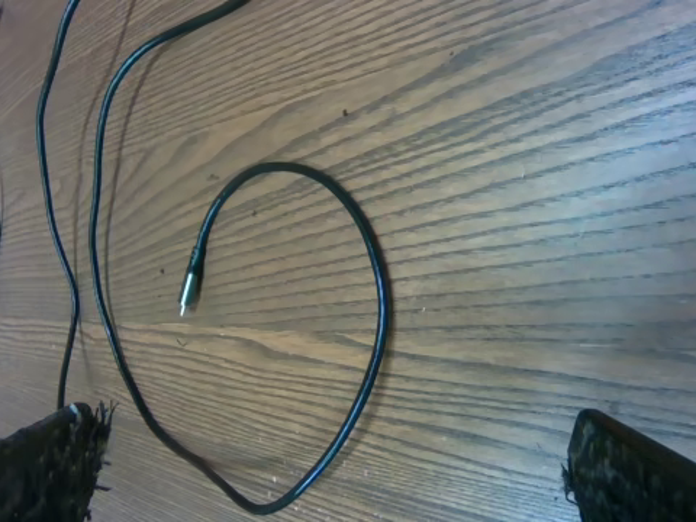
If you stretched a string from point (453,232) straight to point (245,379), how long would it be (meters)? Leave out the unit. 0.15
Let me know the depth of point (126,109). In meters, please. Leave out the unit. 0.33
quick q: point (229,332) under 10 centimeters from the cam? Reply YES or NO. NO
